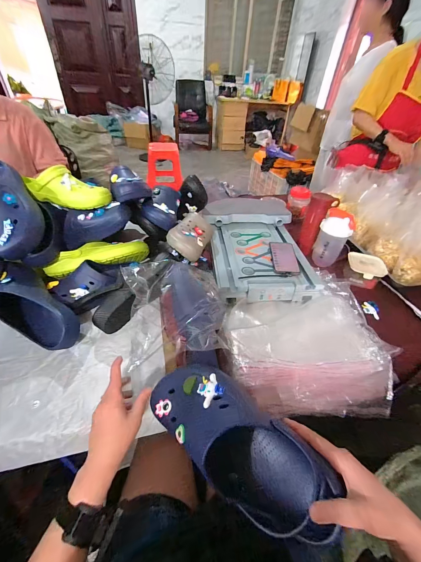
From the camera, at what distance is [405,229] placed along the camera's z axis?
2.583 feet

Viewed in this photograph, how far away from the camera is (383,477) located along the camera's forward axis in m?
0.537

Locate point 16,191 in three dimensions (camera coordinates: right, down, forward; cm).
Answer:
(-49.4, -22.7, 63.0)

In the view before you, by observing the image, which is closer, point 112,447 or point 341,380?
point 112,447

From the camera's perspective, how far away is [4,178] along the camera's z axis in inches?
24.78

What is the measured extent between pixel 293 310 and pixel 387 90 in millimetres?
1282

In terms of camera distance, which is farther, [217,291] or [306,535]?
[217,291]

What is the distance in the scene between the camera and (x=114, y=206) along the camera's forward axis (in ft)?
2.304

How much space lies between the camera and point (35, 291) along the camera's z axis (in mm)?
601

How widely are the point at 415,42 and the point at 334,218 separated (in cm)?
110.5

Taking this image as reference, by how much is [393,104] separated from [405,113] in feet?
0.253

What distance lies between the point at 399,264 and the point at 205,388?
0.788 metres

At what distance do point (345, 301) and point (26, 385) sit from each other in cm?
80.1

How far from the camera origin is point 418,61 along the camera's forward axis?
113.1 centimetres

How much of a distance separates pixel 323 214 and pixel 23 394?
3.099ft

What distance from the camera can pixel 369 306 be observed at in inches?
29.21

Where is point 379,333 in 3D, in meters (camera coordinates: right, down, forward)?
(0.589, 0.181, 0.861)

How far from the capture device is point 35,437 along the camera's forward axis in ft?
1.492

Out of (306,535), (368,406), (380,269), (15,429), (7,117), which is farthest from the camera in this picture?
(7,117)

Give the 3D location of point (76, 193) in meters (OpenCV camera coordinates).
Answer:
(-0.373, -0.243, 0.687)

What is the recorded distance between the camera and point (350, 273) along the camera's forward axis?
2.728 ft

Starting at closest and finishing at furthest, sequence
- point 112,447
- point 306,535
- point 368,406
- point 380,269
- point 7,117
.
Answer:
point 306,535
point 112,447
point 368,406
point 380,269
point 7,117
